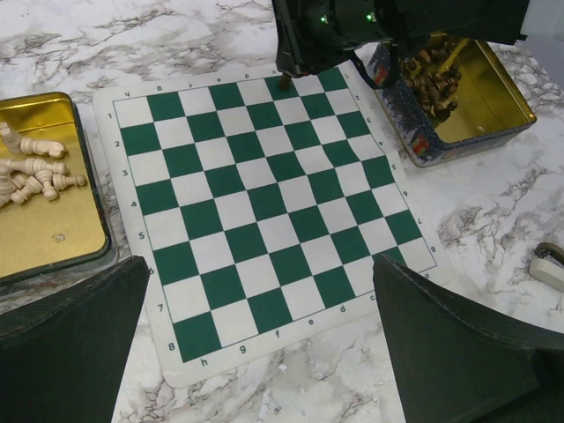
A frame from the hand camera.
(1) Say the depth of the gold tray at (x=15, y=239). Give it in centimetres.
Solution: 35.0 centimetres
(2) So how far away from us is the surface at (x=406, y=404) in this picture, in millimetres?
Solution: 113 millimetres
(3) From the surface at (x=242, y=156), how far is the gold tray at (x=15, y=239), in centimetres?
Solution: 24.0 centimetres
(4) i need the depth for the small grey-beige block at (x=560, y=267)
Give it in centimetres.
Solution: 45.8 centimetres
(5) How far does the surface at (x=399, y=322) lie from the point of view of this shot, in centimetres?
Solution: 11.9 centimetres
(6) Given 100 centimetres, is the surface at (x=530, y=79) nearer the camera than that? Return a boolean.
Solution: true
